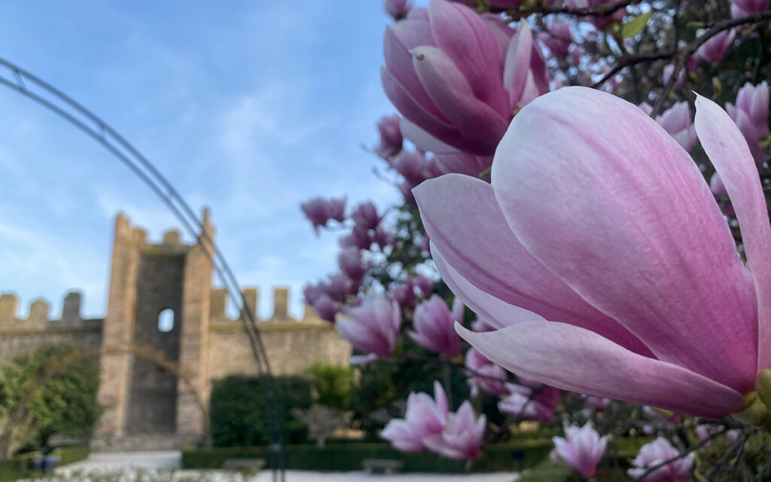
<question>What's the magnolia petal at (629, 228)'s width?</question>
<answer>2.1 inches</answer>
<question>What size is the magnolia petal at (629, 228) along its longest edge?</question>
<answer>3.5 inches</answer>
